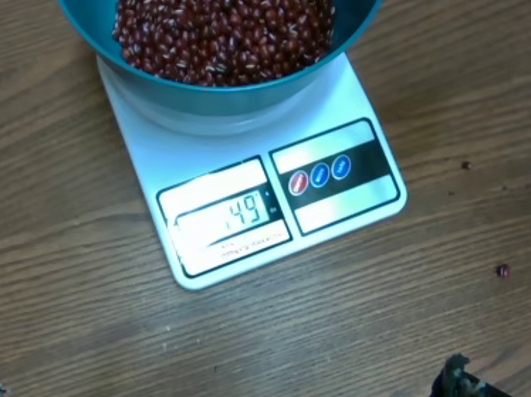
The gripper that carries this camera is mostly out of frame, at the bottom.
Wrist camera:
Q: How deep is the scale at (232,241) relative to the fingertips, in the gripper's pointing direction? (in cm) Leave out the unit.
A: 17.3
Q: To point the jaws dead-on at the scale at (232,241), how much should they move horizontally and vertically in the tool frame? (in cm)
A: 0.8 right, 5.6 down
